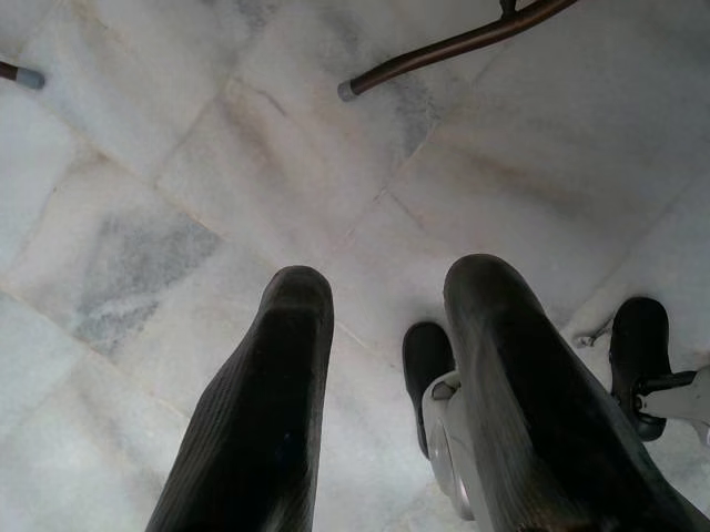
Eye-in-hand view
Prompt: Work out how far the spot at (361, 60) is from the camera's viewpoint. (Unit: millimetres)
Response: Roughly 645 mm

Prompt: the camera and the spot at (458, 224) less than 300 mm apart? Reply YES or NO.
Response: NO

Prompt: At what distance from the camera does the spot at (686, 356) appear? (Unit: millimetres)
Response: Roughly 632 mm

Prompt: Say which is more distant from the camera: the spot at (661, 487) or the spot at (341, 197).
Response: The spot at (341, 197)

